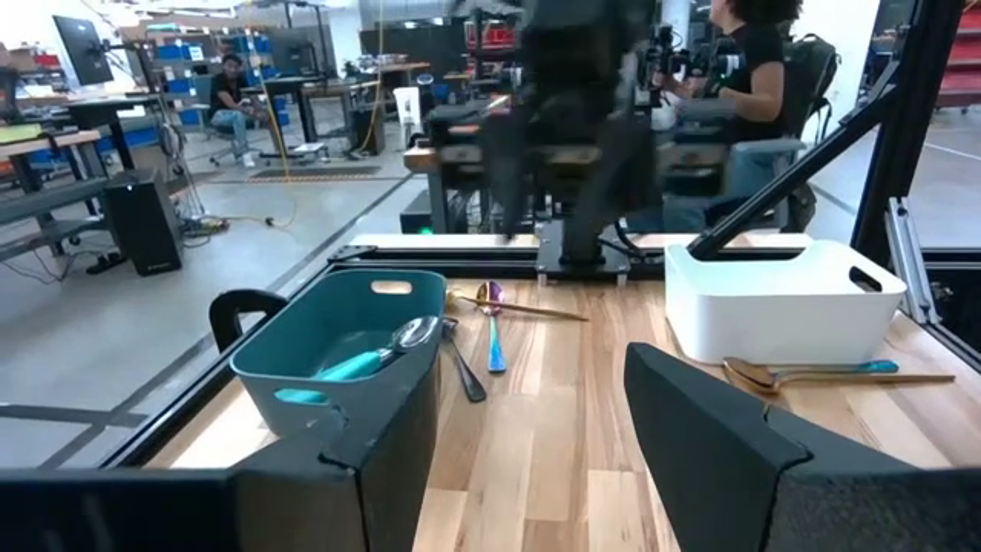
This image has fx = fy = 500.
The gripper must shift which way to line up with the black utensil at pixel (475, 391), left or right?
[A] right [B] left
B
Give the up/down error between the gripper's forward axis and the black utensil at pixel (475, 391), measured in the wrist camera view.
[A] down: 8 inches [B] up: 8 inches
A
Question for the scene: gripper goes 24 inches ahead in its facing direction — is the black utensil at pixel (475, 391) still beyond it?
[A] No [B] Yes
A
